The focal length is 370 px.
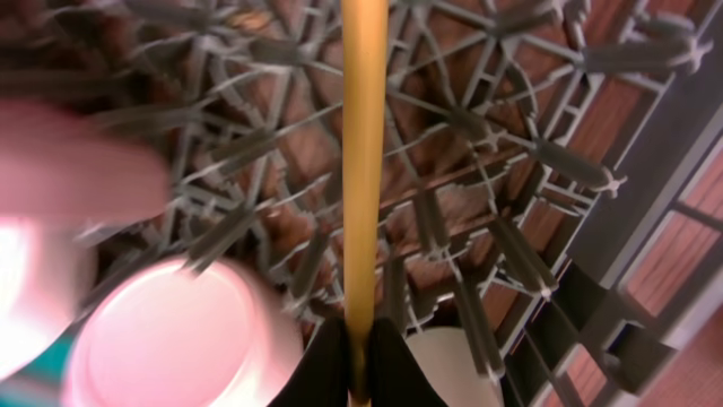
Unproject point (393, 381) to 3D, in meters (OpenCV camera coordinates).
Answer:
(0.006, 0.030, 0.062)

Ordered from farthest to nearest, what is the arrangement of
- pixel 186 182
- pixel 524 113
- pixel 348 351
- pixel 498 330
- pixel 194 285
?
pixel 498 330
pixel 186 182
pixel 524 113
pixel 194 285
pixel 348 351

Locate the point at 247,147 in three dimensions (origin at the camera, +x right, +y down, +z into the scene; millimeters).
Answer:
(-67, -33, 224)

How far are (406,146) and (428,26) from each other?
2.74 inches

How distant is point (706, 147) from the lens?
0.169 m

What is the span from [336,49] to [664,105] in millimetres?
184

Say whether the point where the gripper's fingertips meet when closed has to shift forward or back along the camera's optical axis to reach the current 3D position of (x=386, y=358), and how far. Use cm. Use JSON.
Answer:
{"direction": "back", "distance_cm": 2.5}

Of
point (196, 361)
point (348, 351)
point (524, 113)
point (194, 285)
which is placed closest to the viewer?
point (348, 351)

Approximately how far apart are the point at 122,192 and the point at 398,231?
16.3 centimetres

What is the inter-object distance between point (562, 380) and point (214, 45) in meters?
0.278

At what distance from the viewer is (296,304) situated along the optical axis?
0.174 meters

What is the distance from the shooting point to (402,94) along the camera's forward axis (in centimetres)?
21.8

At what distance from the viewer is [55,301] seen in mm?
202

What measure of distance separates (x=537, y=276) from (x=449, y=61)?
126mm

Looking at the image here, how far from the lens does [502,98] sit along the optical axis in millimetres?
210

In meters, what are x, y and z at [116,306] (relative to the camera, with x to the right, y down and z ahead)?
(-0.121, 0.053, 0.182)

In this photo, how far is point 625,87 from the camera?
209 millimetres

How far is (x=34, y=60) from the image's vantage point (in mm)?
222

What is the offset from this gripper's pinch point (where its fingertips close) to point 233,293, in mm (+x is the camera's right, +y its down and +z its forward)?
(-65, 13, 95)

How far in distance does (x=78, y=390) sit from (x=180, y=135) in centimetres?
14.4

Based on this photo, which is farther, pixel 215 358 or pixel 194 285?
pixel 194 285

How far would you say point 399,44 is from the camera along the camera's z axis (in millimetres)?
207

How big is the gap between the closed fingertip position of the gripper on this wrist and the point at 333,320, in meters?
0.010

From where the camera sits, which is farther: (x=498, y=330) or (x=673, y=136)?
(x=498, y=330)

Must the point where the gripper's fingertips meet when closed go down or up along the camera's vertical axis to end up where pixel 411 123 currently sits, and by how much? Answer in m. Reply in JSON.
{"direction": "up", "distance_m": 0.083}

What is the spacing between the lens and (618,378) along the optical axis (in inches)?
6.82

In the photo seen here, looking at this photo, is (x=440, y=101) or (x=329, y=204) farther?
(x=329, y=204)
